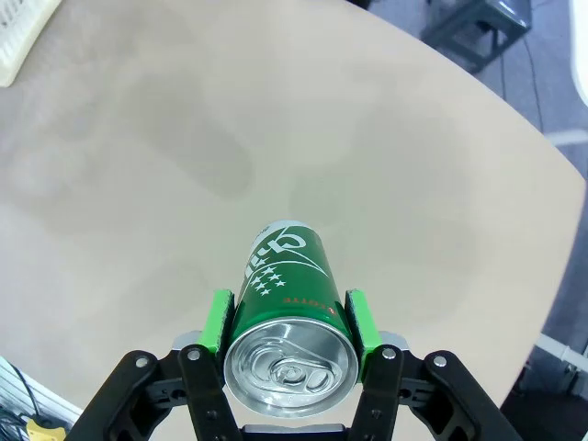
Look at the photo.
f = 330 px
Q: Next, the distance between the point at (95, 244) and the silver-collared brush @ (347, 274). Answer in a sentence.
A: No silver-collared brush in view, so I can't say.
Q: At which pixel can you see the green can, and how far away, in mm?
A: (286, 298), 121 mm
